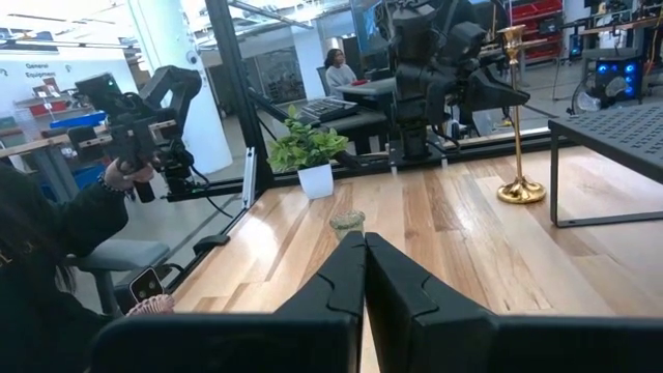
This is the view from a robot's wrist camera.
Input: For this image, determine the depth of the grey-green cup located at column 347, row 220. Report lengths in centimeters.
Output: 35.7 centimetres
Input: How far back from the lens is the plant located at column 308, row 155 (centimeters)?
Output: 62.7 centimetres
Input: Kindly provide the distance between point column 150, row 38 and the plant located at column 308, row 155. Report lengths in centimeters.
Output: 329.8 centimetres
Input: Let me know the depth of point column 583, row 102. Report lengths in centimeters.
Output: 302.8 centimetres
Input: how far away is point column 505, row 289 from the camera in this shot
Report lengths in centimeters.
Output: 34.1 centimetres
